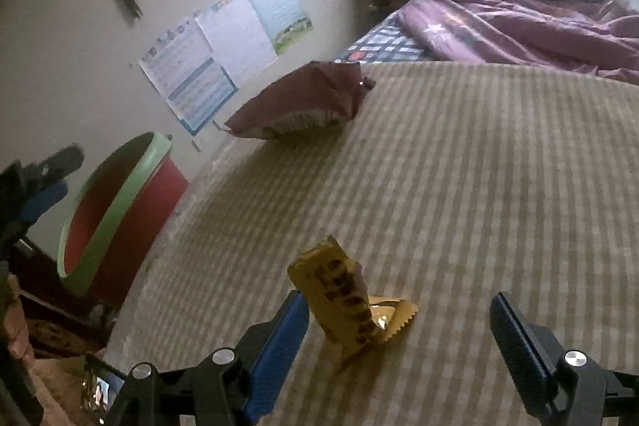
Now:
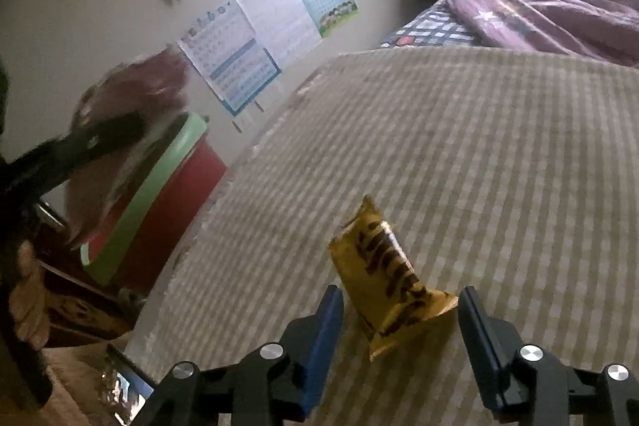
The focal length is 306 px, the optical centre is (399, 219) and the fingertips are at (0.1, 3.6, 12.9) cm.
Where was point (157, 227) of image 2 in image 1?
[129, 237]
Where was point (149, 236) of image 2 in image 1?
[123, 246]
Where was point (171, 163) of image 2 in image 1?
[140, 178]
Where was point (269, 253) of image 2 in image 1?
[229, 254]
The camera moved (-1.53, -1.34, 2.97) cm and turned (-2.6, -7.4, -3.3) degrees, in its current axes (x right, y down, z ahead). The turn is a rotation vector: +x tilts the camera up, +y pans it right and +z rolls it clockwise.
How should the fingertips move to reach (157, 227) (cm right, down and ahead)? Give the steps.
Match in image 1: (129, 237)
Lens distortion: too large to triangulate
Depth ~ 22.2 cm
Right of the camera ~ -22.9 cm
Down from the camera ~ 0.7 cm
From the fingertips = (right, down, depth) - fingertips = (-22.9, 0.7, 22.2) - (0.1, 3.6, 12.9) = (-23.0, -2.9, 9.3) cm
Would closing now pinch that exact spot? no
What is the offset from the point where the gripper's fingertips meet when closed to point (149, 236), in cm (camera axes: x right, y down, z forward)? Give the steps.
Match in image 1: (123, 246)
Lens distortion: too large to triangulate
Depth ~ 21.8 cm
Right of the camera ~ -23.7 cm
Down from the camera ~ 1.6 cm
From the fingertips = (right, down, depth) - fingertips = (-23.7, 1.6, 21.8) - (0.1, 3.6, 12.9) = (-23.8, -2.0, 8.9) cm
Would closing now pinch that exact spot? no
